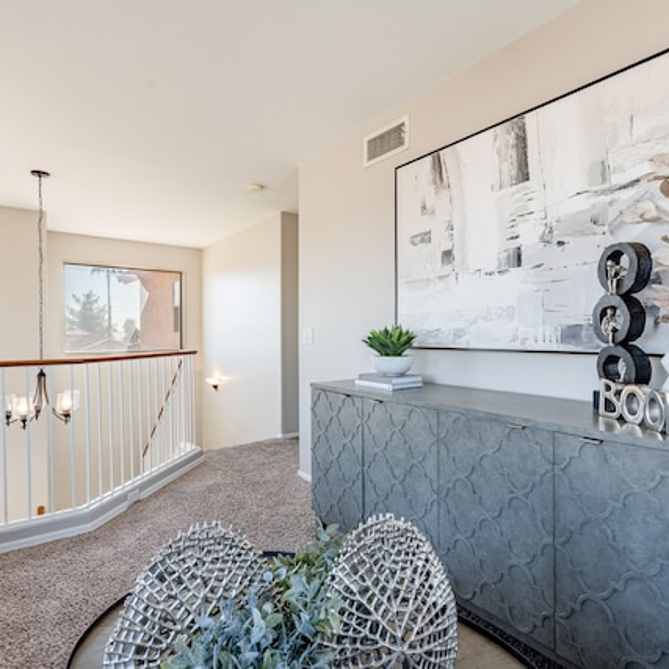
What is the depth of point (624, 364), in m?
1.419
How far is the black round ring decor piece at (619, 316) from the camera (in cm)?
143.2
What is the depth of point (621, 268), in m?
1.399
